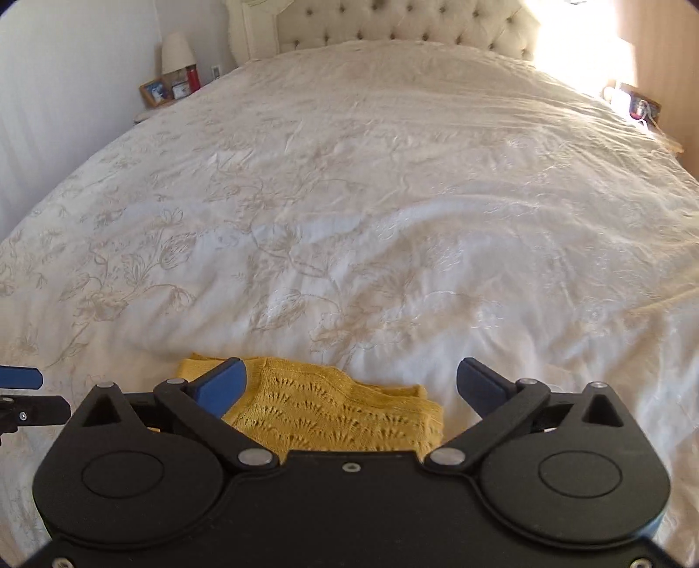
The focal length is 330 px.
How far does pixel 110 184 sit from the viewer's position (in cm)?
55.8

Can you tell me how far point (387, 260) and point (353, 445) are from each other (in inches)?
7.77

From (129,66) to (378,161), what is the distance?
1795 millimetres

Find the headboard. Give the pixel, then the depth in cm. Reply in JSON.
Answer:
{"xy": [393, 26], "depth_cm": 112.8}

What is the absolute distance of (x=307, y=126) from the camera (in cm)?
63.8

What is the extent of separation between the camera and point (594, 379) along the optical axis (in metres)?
0.225

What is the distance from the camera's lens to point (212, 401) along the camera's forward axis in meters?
0.097

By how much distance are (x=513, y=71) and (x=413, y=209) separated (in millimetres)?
993

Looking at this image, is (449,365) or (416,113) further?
(416,113)

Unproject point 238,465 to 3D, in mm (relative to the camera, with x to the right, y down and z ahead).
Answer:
(-22, 34, 53)

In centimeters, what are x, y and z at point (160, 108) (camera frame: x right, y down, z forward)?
(-106.0, -98.3, 133.3)

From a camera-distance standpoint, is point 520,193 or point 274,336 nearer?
point 274,336

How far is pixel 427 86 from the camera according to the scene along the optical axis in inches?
34.18

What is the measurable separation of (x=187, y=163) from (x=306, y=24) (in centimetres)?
120.3

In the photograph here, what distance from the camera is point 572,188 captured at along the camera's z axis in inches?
16.71

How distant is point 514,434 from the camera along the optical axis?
0.065 meters

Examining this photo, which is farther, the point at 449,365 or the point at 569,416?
the point at 449,365

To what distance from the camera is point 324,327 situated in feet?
0.955
